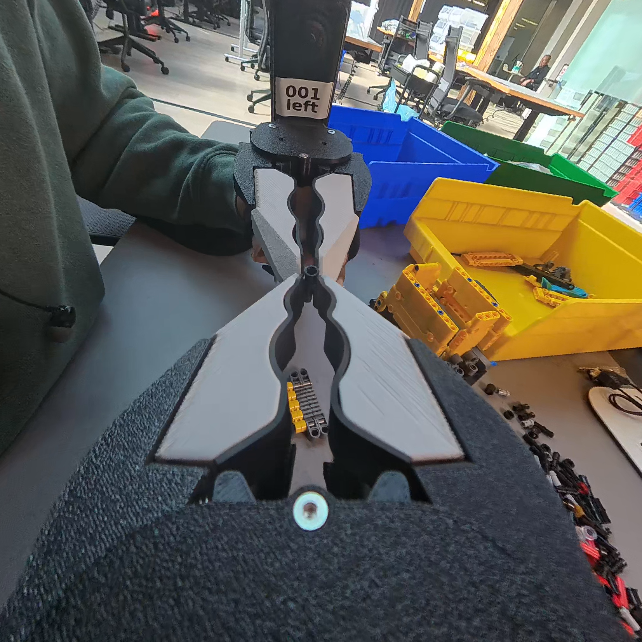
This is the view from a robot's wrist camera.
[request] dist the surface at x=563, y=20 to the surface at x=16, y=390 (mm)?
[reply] They're about 7785 mm apart.
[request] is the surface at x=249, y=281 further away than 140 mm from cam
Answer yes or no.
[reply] yes
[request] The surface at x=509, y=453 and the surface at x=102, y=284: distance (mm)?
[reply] They're about 295 mm apart.
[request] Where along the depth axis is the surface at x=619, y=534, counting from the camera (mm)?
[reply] Close to 240 mm.
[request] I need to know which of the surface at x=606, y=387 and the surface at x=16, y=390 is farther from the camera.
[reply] It would be the surface at x=606, y=387.
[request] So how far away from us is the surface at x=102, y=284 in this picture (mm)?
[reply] Roughly 254 mm from the viewpoint.
